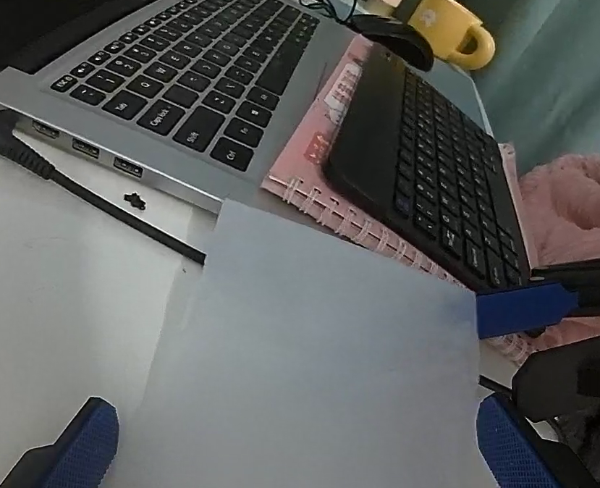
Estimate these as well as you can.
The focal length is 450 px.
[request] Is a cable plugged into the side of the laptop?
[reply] Yes, it is.
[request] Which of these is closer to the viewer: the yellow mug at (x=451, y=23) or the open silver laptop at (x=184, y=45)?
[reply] The open silver laptop.
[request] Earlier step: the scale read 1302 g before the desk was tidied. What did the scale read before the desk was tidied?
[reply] The scale read 1302 g.
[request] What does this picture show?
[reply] A gripper's view of a white desk with a silver laptop, a black keyboard resting on a pink spiral notebook, a plain pale sheet in front and a yellow mug behind.
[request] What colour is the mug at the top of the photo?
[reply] Yellow
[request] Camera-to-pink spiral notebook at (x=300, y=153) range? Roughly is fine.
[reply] 195 mm.
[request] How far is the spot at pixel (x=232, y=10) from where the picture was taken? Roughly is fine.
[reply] 314 mm.
